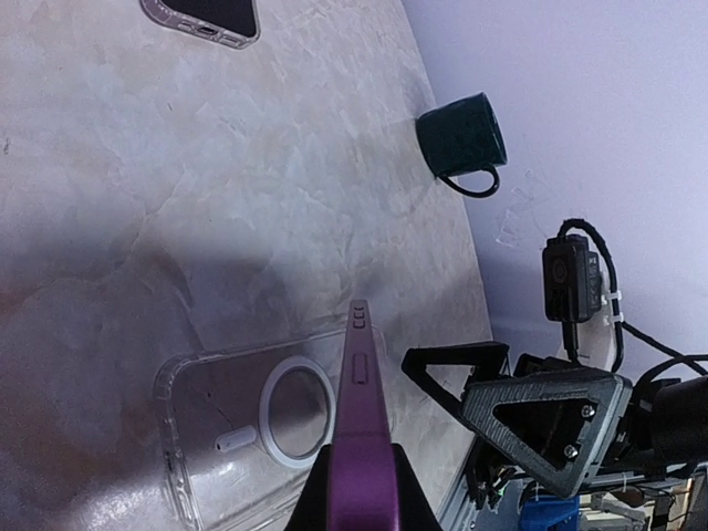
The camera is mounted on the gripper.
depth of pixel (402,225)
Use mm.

approximately 332 mm

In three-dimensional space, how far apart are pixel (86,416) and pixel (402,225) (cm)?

approximately 28.0 cm

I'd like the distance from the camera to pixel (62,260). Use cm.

approximately 9.8 cm

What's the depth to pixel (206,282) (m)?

approximately 0.149 m

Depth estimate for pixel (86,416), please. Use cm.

approximately 9.4 cm

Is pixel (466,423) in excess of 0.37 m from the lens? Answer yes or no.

no

